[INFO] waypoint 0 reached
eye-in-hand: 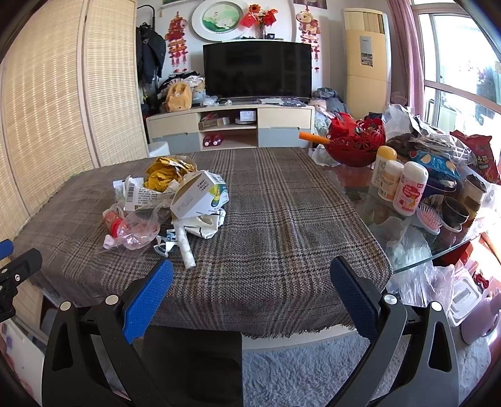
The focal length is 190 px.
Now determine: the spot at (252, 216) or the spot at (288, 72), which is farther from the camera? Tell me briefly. I think the spot at (288, 72).
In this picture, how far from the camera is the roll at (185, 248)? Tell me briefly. Maybe 240mm.
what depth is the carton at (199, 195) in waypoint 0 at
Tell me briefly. Roughly 234mm from the viewpoint.
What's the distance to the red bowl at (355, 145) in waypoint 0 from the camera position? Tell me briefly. Approximately 431mm.
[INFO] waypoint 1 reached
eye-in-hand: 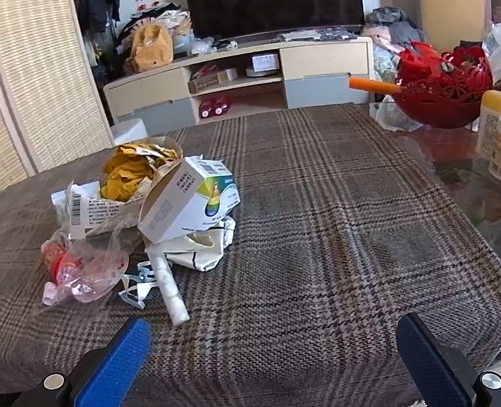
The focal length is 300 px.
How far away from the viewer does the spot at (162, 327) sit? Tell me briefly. It's roughly 221mm from the lens.
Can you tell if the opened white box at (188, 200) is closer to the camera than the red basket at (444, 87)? yes
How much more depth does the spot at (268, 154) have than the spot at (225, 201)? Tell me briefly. Approximately 162mm.
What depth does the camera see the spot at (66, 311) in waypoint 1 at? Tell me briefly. Close to 250mm.
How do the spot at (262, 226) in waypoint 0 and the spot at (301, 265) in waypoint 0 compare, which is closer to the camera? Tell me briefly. The spot at (301, 265) in waypoint 0 is in front.
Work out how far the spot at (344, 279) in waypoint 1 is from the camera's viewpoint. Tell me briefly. Somewhere near 225mm.
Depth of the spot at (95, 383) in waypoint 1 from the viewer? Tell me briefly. About 67mm.
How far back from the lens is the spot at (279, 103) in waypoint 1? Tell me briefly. 1675mm from the camera.
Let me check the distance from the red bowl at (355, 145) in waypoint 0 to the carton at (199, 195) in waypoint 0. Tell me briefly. Estimated: 418mm.
